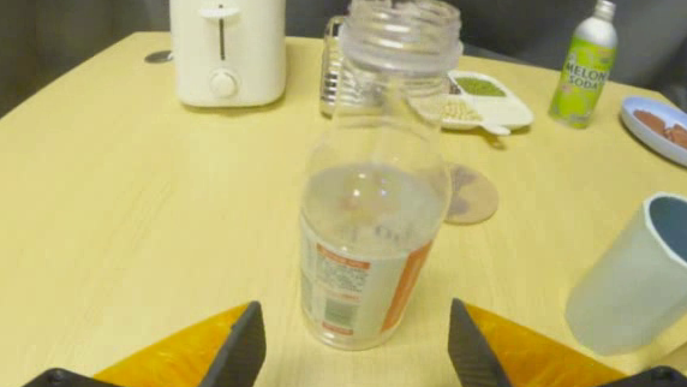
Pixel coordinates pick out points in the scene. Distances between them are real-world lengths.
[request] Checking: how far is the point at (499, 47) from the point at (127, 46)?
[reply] 728 mm
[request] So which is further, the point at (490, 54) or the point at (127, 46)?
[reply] the point at (490, 54)
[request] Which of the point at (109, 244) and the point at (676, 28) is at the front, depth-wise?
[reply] the point at (109, 244)
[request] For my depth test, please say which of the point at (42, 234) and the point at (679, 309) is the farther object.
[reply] the point at (42, 234)
